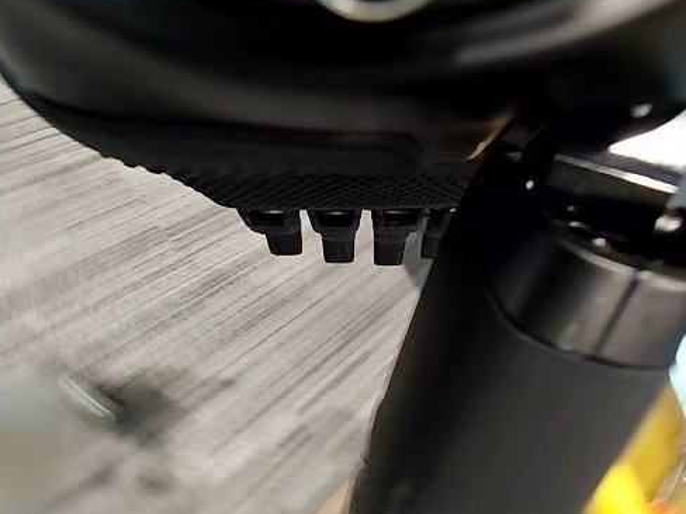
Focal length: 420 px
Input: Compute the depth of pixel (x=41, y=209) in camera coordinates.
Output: Close to 24.3 inches.
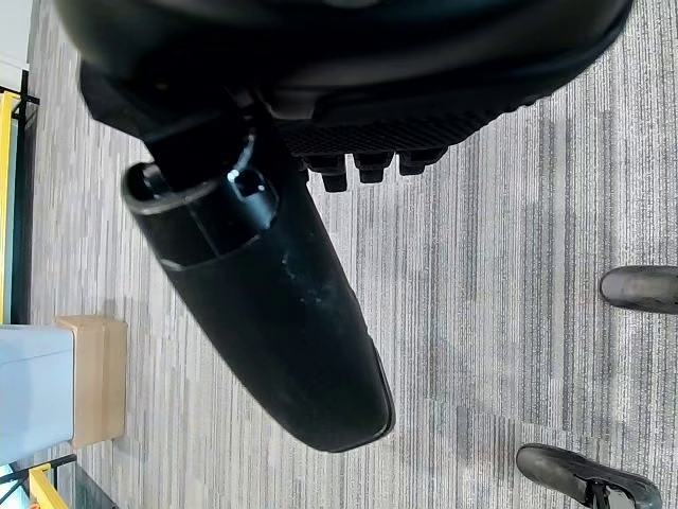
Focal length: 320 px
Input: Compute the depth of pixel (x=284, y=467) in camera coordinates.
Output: Close to 34.4 inches.
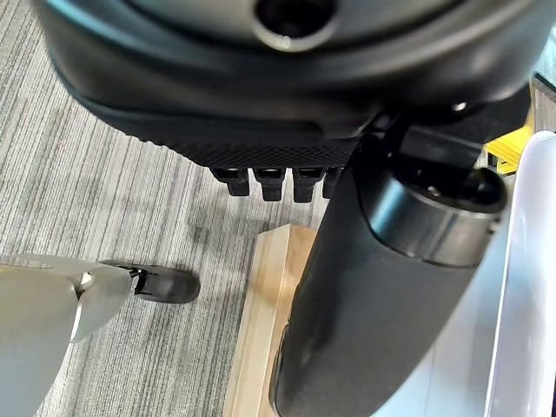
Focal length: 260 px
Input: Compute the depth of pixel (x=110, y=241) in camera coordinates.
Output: Close to 19.8 inches.
